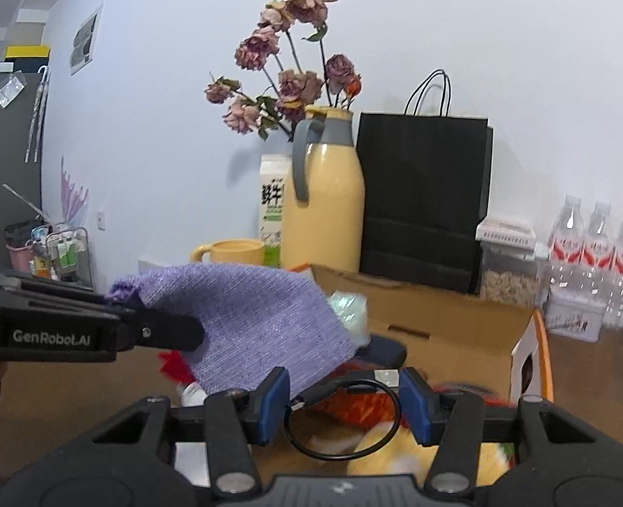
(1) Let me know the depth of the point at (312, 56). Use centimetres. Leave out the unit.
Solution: 80.6
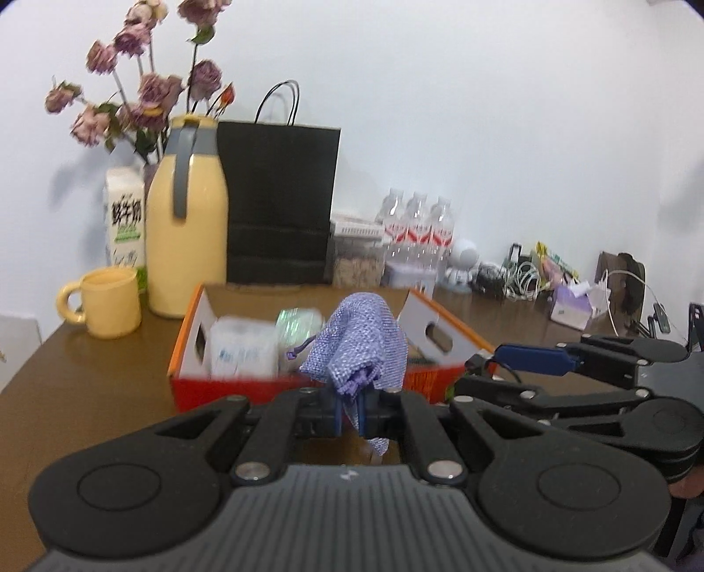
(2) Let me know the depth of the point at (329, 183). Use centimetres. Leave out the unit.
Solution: 58.9
